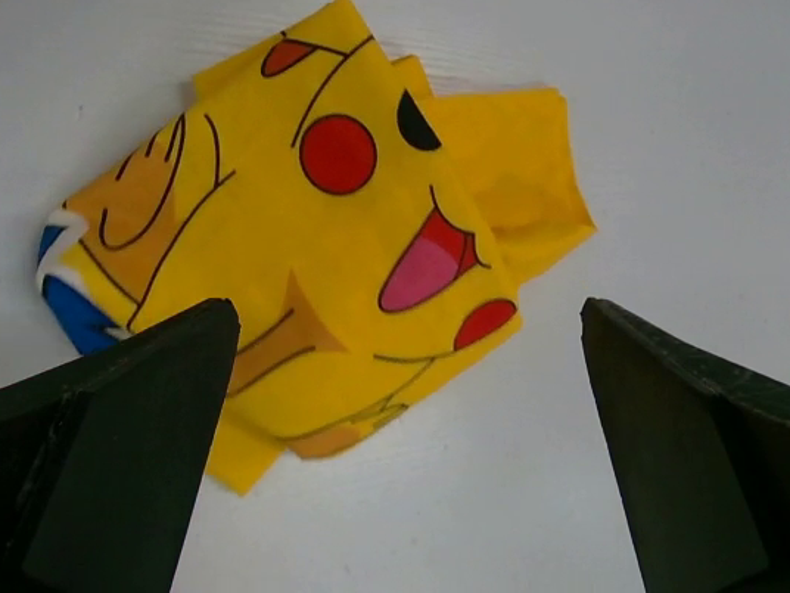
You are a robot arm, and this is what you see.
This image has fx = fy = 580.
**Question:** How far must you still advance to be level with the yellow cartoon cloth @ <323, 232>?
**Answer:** ~3.4 inches

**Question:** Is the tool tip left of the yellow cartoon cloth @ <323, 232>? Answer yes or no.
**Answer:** no

